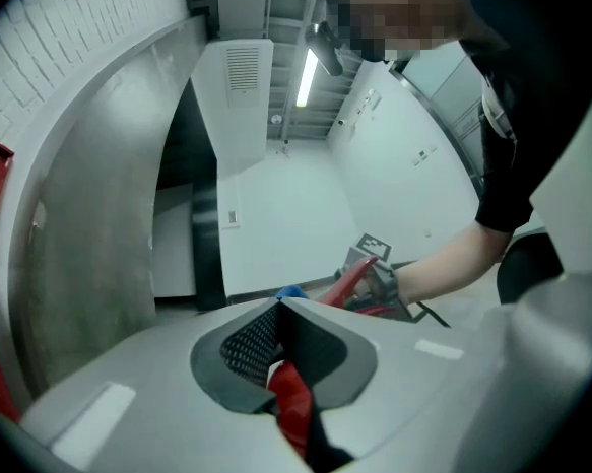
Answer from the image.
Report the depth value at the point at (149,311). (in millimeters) 331
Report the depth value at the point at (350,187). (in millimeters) 2990
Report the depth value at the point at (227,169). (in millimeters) 2650
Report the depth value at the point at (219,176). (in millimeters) 2577
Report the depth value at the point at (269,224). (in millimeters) 2614
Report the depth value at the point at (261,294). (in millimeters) 2338
